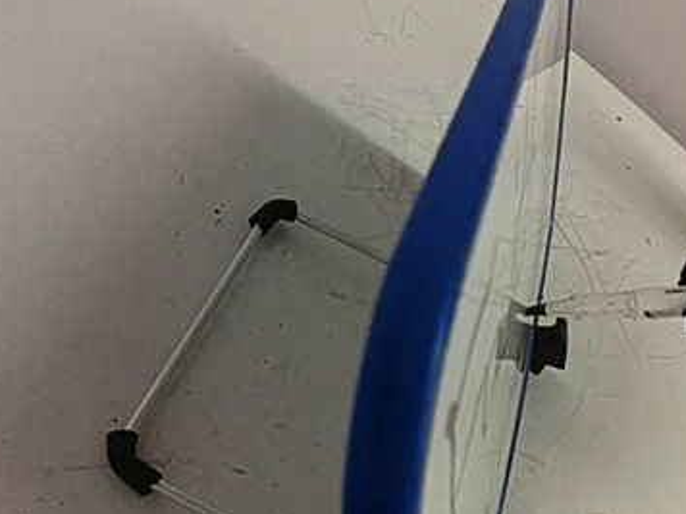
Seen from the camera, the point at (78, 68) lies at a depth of 33cm.
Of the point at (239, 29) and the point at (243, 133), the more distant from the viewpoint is the point at (239, 29).
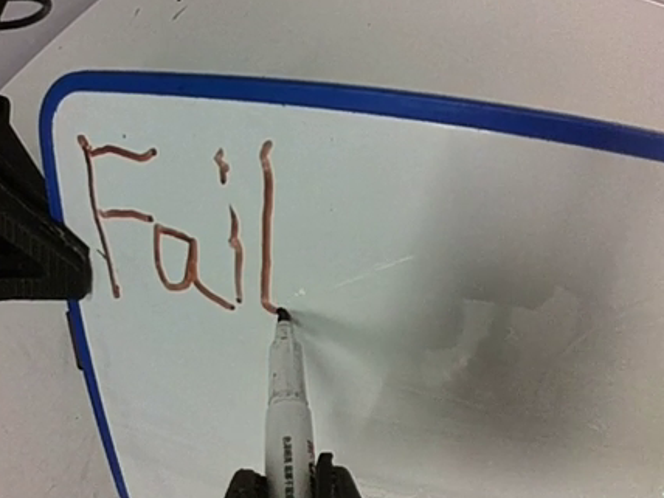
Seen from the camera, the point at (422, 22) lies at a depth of 44cm.
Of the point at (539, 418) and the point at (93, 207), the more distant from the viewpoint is the point at (93, 207).
